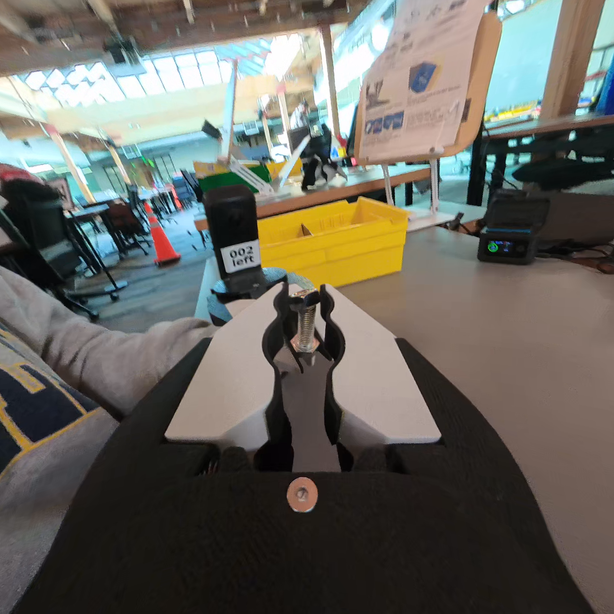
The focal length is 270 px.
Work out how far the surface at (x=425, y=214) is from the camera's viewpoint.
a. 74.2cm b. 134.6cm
a
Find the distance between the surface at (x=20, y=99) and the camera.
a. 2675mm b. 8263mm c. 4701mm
c
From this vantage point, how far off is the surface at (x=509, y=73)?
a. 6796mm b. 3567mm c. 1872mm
b
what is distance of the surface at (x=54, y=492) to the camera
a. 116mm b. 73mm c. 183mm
c
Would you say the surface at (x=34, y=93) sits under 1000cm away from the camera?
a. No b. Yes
b
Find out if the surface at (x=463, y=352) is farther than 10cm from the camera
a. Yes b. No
a
